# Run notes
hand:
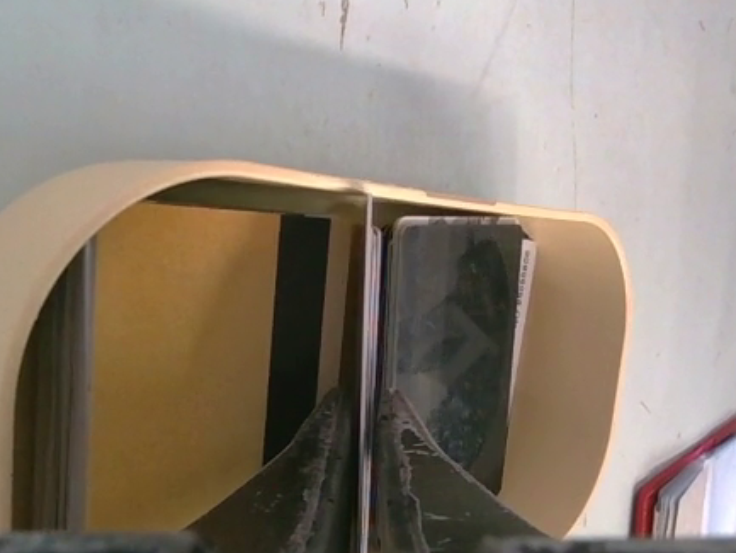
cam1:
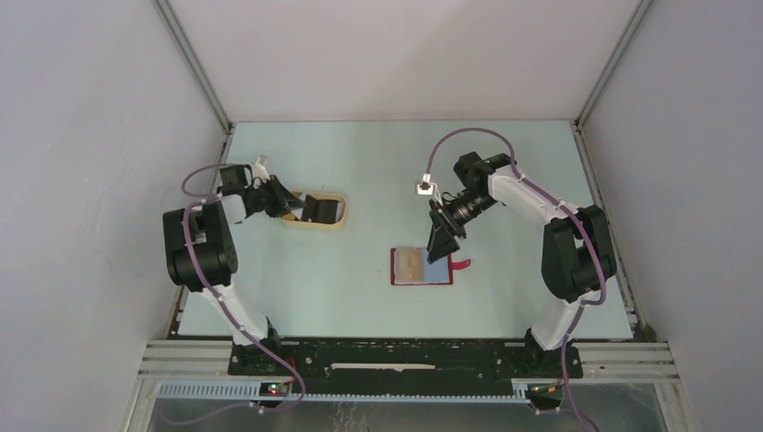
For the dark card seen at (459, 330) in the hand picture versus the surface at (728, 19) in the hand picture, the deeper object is the surface at (728, 19) in the hand picture.
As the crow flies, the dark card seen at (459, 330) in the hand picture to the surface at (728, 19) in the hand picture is 11 in.
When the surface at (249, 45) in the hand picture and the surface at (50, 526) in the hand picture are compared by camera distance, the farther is the surface at (249, 45) in the hand picture.
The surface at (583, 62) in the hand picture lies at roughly 11 in from the camera.
